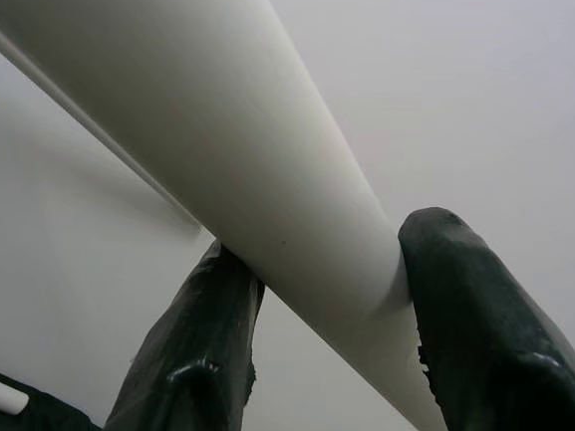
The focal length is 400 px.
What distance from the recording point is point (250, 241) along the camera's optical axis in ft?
0.236

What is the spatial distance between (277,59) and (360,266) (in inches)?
1.57

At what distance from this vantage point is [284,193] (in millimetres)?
66

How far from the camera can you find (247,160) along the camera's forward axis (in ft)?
0.203

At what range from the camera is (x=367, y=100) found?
1.535ft

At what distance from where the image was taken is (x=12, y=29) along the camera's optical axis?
0.061 meters

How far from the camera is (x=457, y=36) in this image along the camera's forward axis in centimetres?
47.6

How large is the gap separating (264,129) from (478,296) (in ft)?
0.136

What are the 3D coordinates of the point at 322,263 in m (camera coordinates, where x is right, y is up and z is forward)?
(0.006, -0.009, 0.074)

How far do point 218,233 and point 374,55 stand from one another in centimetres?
44.9

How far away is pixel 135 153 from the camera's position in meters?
0.064

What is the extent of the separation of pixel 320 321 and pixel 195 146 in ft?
0.150

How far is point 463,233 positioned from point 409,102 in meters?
0.439

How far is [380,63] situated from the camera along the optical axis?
465 millimetres

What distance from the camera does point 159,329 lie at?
0.209 ft

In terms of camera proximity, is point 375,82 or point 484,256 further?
point 375,82

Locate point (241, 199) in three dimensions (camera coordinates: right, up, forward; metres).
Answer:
(-0.007, 0.003, 0.066)

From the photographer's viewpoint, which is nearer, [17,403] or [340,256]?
[340,256]

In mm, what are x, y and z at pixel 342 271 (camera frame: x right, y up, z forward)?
(10, -10, 76)

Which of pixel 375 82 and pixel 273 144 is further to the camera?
pixel 375 82
